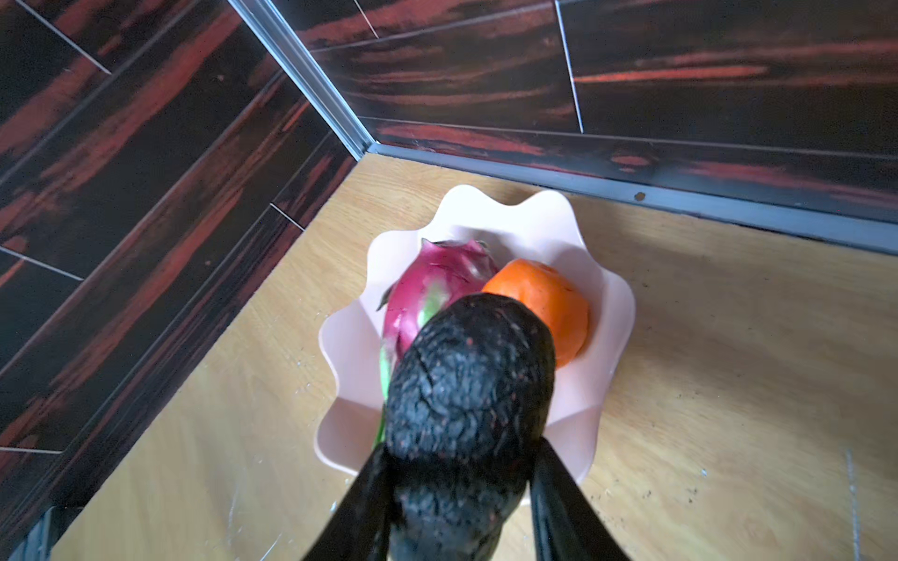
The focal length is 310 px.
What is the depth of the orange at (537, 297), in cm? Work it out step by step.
Real span ≈ 6.7 cm
Edge pixels: (506, 265), (585, 345)
Apparent span = sqrt((585 - 506)^2 + (345 - 265)^2) = 112 px
Depth = focal length * real span / apparent span = 310 * 6.7 / 112 = 18.5 cm
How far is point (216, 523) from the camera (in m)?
0.323
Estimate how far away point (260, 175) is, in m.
0.531
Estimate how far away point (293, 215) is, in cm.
58.6
